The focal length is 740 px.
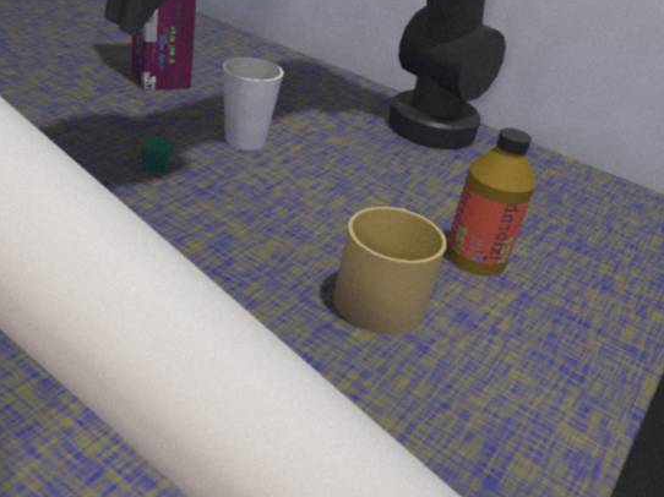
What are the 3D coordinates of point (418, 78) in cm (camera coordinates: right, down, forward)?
(11.5, -22.6, 98.1)

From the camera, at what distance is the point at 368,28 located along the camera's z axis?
115.2cm

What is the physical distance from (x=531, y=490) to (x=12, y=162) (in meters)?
0.418

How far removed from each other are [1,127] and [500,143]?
500mm

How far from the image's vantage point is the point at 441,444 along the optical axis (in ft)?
1.807

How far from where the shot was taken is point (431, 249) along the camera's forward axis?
664mm

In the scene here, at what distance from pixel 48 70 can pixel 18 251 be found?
0.801 metres

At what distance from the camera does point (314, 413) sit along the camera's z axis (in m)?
0.280

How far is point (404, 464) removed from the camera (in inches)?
11.38

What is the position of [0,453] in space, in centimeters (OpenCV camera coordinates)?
(-21.8, 13.5, 47.9)

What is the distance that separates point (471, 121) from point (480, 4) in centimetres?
15.6

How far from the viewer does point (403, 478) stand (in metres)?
0.284

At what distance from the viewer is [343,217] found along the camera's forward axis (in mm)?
796

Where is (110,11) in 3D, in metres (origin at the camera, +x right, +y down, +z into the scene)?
(-0.183, -0.196, 0.604)

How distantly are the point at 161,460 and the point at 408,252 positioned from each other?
1.435ft

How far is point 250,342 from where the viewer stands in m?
0.286

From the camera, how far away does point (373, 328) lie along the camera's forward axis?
0.642 meters
